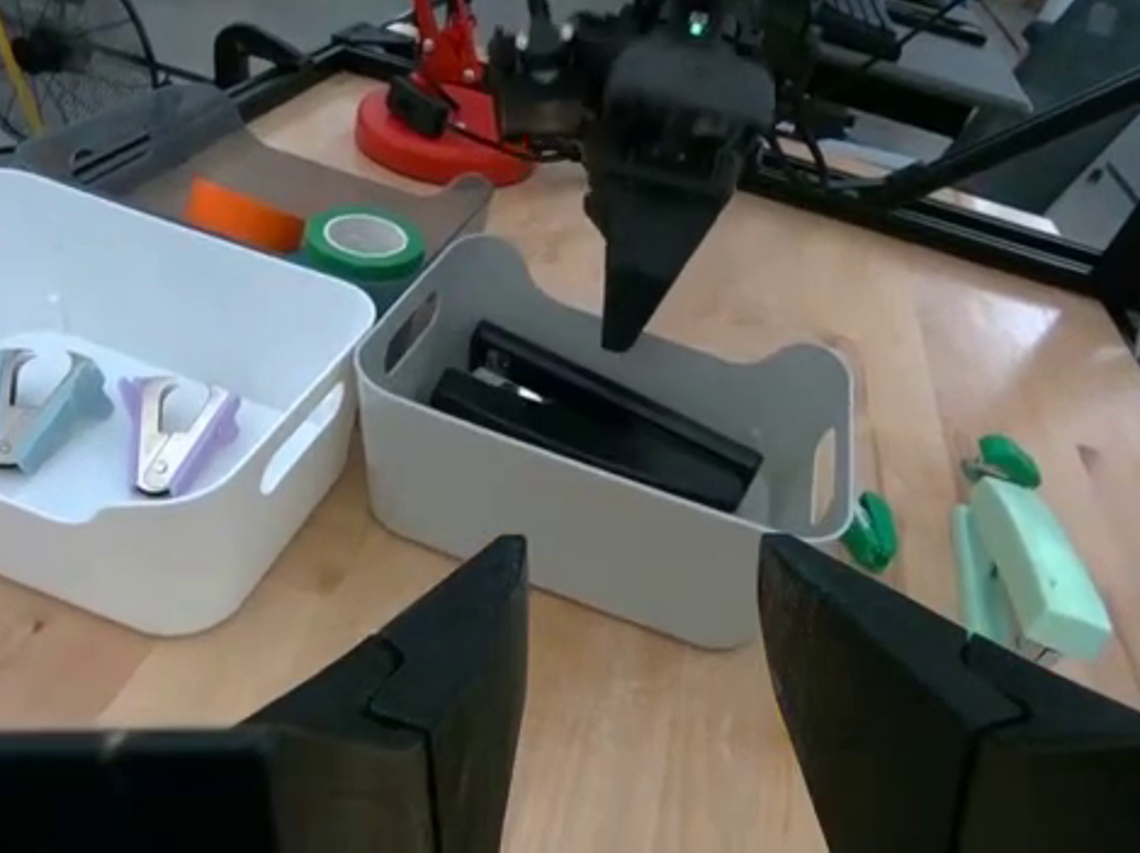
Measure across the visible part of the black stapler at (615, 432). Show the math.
Physical size ≈ 15.2 cm
Endpoints: (467, 367), (745, 490)
Size in the image = √((745 - 467)² + (490 - 367)²) = 304 px
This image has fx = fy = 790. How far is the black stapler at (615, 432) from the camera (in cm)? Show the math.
Distance from the camera = focal length · physical size / size in the image = 790 · 15.2 / 304 = 39.5 cm
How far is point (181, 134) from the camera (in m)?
0.447
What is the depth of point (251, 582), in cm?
29.5
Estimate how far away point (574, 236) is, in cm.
57.5
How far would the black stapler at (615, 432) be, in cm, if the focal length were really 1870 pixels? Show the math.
Distance from the camera = focal length · physical size / size in the image = 1870 · 15.2 / 304 = 93.5 cm
